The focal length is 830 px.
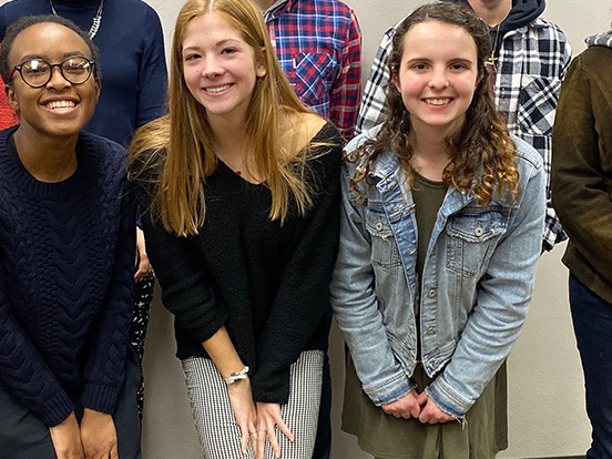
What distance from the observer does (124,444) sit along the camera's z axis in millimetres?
1754

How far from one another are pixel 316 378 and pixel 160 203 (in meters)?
0.53

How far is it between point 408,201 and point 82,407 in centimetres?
82

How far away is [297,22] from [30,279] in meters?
1.12

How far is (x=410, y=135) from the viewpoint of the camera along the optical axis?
1.86 metres

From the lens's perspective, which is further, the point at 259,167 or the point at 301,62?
the point at 301,62

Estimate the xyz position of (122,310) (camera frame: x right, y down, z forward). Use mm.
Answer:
(-395, 176, 1753)

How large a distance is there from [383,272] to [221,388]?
0.44 meters

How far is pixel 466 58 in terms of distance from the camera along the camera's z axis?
5.73ft

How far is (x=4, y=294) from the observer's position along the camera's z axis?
64.5 inches

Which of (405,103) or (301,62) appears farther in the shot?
(301,62)

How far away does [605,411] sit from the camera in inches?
80.9

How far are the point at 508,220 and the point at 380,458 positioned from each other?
592 mm

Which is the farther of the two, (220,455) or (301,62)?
(301,62)

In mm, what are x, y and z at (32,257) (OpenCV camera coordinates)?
(-557, 58, 1639)

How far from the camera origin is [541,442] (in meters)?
2.95

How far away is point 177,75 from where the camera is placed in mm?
1765

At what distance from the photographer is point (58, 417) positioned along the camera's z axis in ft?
5.44

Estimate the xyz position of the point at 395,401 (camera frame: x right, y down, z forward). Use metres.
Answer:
(0.19, 0.37, 1.83)

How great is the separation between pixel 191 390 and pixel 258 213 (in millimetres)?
438

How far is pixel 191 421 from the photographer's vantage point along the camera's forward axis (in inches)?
107
